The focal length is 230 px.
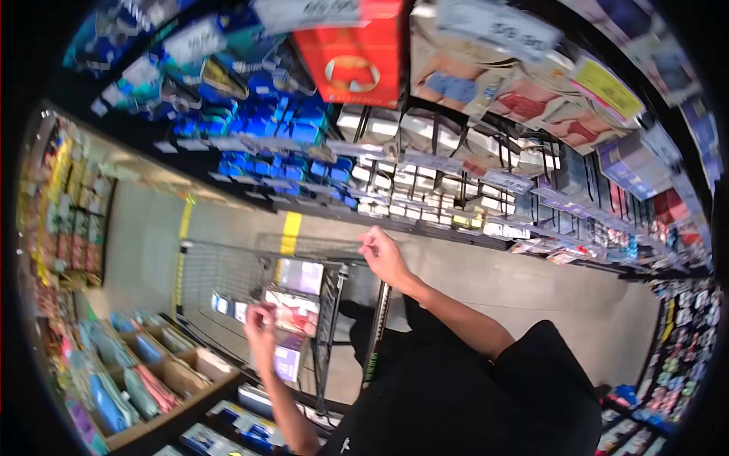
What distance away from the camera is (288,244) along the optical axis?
1430mm

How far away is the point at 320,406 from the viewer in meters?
0.509

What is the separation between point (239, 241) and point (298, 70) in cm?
140.6

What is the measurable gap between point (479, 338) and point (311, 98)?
59.7 cm

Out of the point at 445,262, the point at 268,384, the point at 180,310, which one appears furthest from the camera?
the point at 445,262

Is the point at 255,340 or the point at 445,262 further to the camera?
the point at 445,262

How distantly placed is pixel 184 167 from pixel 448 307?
1.285 meters

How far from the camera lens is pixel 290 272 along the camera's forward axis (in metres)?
0.817

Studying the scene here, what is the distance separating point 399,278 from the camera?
39.7 cm

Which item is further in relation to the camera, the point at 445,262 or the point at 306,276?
the point at 445,262

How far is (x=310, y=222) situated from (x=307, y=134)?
3.290 feet

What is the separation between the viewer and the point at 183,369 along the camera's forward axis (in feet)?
3.001

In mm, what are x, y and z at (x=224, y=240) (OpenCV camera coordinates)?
(-1083, 59, 1453)

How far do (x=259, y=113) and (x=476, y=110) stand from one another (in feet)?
1.618

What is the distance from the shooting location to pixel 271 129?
18.22 inches

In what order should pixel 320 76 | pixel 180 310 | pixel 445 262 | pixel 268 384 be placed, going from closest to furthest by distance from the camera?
pixel 320 76 → pixel 268 384 → pixel 180 310 → pixel 445 262

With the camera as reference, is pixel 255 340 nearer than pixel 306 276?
Yes

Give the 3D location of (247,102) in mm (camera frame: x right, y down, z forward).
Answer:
(-332, -344, 482)

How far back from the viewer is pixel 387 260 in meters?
0.411

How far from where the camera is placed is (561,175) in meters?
0.431

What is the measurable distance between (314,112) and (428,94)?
0.845 ft

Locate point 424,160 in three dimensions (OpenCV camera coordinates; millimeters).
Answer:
(91, -127, 395)

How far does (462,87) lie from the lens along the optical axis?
284 mm
